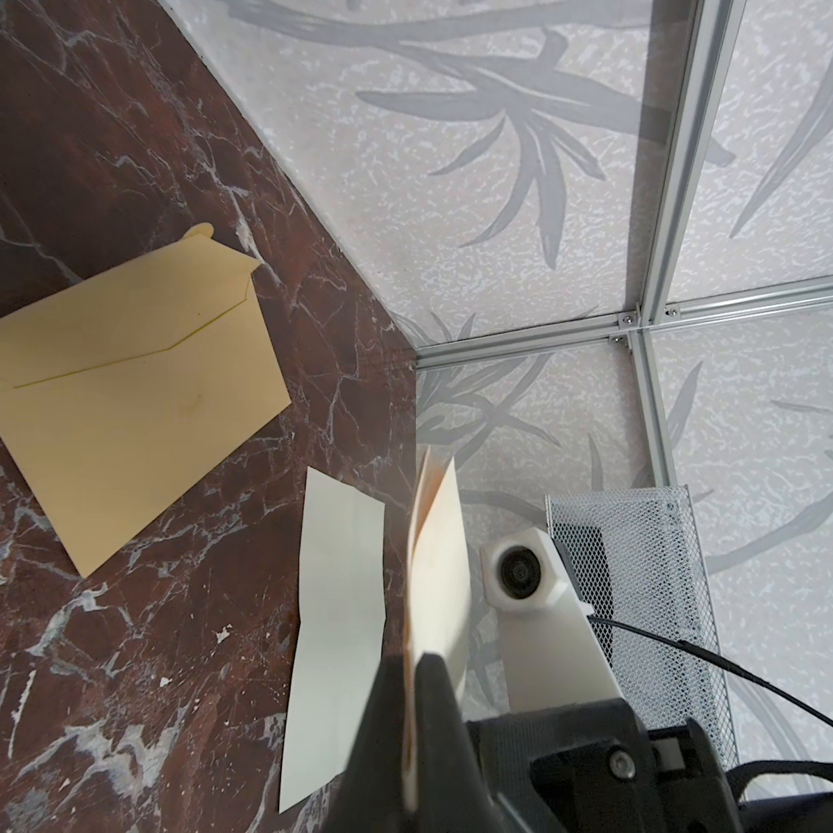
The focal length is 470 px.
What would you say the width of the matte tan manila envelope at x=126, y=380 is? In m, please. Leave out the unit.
0.136

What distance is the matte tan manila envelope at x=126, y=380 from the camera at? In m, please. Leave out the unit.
0.276

